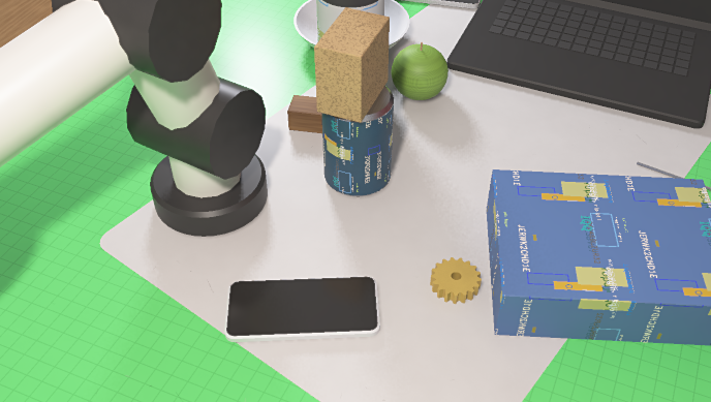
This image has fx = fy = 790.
Q: Could you tell me how far apart the gear located at (455, 280) and pixel (693, 360) really are? Give it in centimeters.
A: 22.8 cm
Q: Check which of the box located at (610, 259) and the laptop located at (604, 34) is farther from the camera.
A: The laptop
Q: how far apart the laptop located at (604, 34) and the box located at (610, 259)
Give it in centimeters.
A: 46.7 cm
Q: What is the depth value of the gear located at (455, 280)? Give it in centimeters.
A: 75.7 cm
